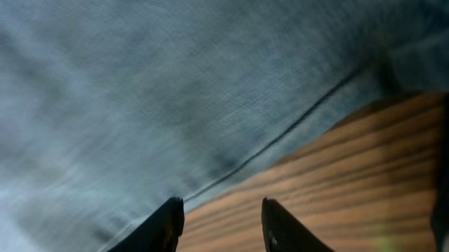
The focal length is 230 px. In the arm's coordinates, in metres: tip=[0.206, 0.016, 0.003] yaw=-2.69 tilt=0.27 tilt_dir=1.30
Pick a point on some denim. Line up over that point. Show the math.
Denim: at (165, 92)
Where the gripper would land: (228, 176)
Offset right in the picture ≈ -0.025 m
Offset up in the picture ≈ 0.042 m
Picture right, in the arm's axes = (cos(yaw), sin(yaw)) = (cos(-2.69), sin(-2.69)) = (-0.900, -0.436)
Picture up, in the arm's axes = (-sin(yaw), cos(yaw)) = (0.436, -0.900)
Move = offset right × picture right + offset up × picture up = -0.025 × (-0.900, -0.436) + 0.042 × (0.436, -0.900) = (0.041, -0.027) m
Goal = tip + move = (0.206, 0.016) + (0.041, -0.027) = (0.247, -0.011) m
Distance to move = √(0.041² + (-0.027)²) = 0.049 m
Already lined up (within 0.02 m)? 0.049 ≥ 0.02, so no
